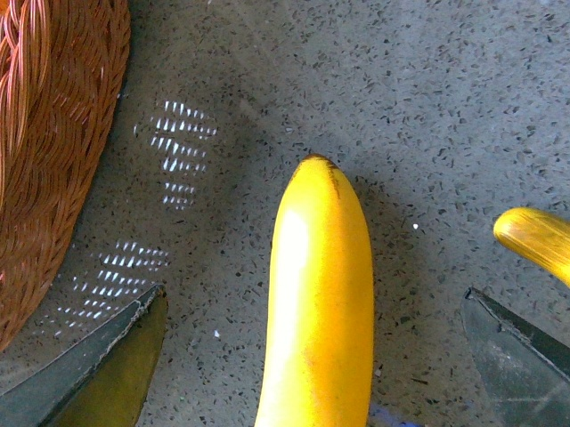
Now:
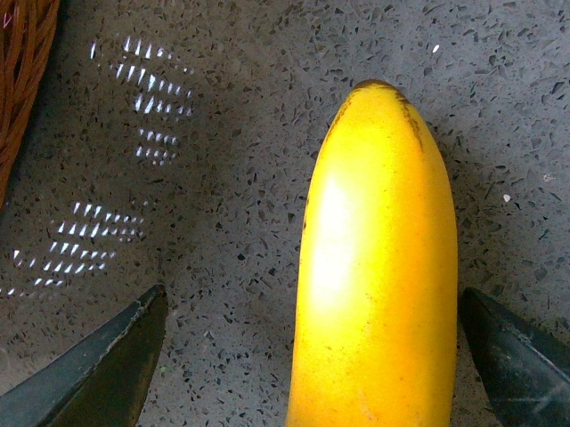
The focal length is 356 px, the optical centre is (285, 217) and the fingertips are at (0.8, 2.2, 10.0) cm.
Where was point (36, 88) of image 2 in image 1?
[97, 159]
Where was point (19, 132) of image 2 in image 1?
[85, 190]
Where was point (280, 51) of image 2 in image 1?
[262, 131]
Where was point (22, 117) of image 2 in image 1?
[88, 180]
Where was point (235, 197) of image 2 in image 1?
[233, 232]
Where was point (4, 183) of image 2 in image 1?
[72, 226]
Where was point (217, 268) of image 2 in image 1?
[222, 283]
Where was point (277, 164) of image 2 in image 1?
[262, 207]
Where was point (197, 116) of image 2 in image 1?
[207, 176]
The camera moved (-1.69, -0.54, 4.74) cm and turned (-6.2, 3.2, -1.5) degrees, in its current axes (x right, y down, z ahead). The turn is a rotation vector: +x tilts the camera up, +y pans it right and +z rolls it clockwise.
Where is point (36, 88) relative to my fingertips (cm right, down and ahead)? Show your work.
In image 1: (97, 159)
Lens distortion: small
Corrected for the turn = (97, 159) rotated by (6.2, -3.2, 1.5) degrees = (68, 110)
Parallax in x = 68 - 36 = 32 px
Pixels from centre = 68 - 285 = -217 px
Depth = (focal length * move right - pixels from centre * move ahead) / parallax = (356 * (-1.69) - (-217) * 4.74) / 32 = (-601.64 - (-1028.58)) / 32 = 426.94 / 32 = 13.3 cm
Right of the camera = (x - centre x) * depth / focal length = (36 - 285) * 13.3 / 356 = -9.3 cm
Down from the camera = (y - centre y) * depth / focal length = (88 - 217) * 13.3 / 356 = -4.8 cm
Offset = (right, down, depth) - fingertips = (-9.3, -4.8, 13.3) - (0.8, 2.2, 10.0) = (-10.1, -7.0, 3.3) cm
Between the fingers? no
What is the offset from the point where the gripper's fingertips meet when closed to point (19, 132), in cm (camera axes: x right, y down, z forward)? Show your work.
In image 1: (85, 190)
Lens distortion: small
Corrected for the turn = (85, 190) rotated by (6.2, -3.2, 1.5) degrees = (56, 143)
Parallax in x = 56 - 19 = 37 px
Pixels from centre = 56 - 285 = -229 px
Depth = (focal length * move right - pixels from centre * move ahead) / parallax = (356 * (-1.69) - (-229) * 4.74) / 37 = (-601.64 - (-1085.46)) / 37 = 483.82 / 37 = 13.1 cm
Right of the camera = (x - centre x) * depth / focal length = (19 - 285) * 13.1 / 356 = -9.8 cm
Down from the camera = (y - centre y) * depth / focal length = (132 - 217) * 13.1 / 356 = -3.1 cm
Offset = (right, down, depth) - fingertips = (-9.8, -3.1, 13.1) - (0.8, 2.2, 10.0) = (-10.6, -5.3, 3.1) cm
Between the fingers? no
